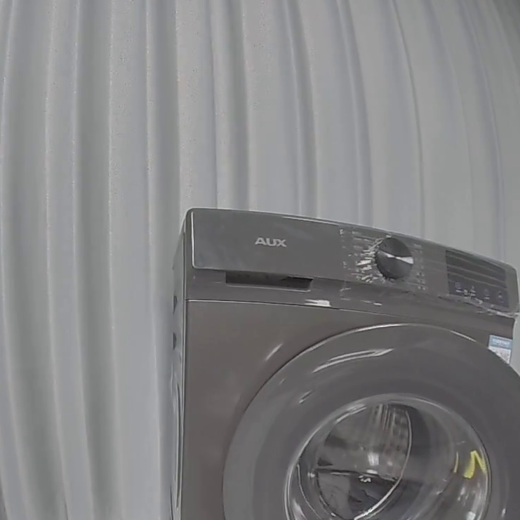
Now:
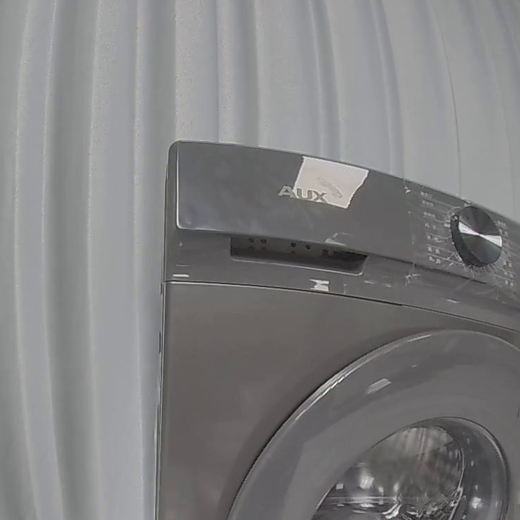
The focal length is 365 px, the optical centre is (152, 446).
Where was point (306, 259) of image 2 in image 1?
[274, 283]
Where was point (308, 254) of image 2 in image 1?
[275, 280]
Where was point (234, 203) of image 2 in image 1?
[228, 250]
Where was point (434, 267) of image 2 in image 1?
[360, 282]
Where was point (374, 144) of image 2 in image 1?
[344, 161]
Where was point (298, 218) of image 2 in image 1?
[268, 258]
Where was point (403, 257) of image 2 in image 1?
[337, 278]
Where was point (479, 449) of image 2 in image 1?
[412, 407]
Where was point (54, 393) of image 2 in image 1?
[84, 384]
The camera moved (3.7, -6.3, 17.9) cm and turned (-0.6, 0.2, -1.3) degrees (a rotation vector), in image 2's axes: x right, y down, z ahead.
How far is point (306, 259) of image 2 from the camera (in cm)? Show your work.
Match in image 1: (274, 283)
Lens distortion: too large to triangulate
Depth by eye ≈ 27.1 cm
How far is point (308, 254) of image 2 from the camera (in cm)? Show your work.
Match in image 1: (275, 280)
Lens distortion: too large to triangulate
Depth by eye ≈ 26.7 cm
